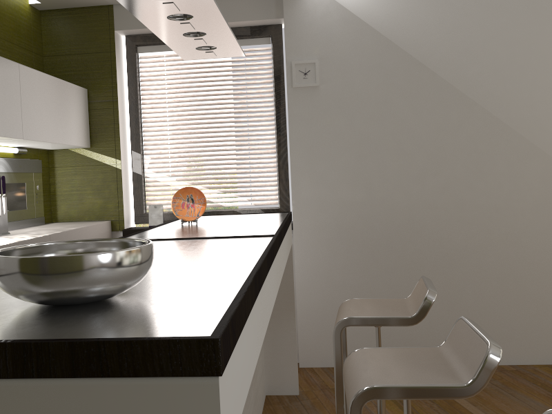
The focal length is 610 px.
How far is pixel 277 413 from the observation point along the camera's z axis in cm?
353

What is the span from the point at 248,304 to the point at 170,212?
11.5ft

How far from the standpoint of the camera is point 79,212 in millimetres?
4502

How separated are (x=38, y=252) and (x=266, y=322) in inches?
26.0

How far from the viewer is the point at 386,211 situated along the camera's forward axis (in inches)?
168

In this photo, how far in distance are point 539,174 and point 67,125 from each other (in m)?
3.18

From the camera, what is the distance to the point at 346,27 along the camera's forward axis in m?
4.21

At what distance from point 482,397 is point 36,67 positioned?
369cm

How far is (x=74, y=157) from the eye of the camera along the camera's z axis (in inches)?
176

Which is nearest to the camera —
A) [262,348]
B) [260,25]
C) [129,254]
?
[129,254]

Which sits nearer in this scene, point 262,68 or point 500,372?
point 500,372

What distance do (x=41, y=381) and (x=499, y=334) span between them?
391cm

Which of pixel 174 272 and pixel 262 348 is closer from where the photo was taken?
pixel 174 272

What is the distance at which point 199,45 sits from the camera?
2852 millimetres

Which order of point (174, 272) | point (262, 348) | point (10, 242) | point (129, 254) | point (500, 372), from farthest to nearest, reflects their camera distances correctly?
point (500, 372), point (262, 348), point (10, 242), point (174, 272), point (129, 254)

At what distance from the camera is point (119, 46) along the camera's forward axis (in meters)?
4.53

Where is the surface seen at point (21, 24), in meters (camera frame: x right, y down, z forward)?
(-1.76, -1.26, 4.12)

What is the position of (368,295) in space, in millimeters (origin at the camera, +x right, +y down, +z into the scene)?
(637, 615, 4301)

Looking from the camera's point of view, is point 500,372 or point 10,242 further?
point 500,372

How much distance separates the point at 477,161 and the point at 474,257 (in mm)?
652

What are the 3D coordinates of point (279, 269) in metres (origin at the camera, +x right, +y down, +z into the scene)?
(0.01, 0.24, 2.38)

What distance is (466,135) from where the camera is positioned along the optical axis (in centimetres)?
421

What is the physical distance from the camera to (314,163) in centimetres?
427
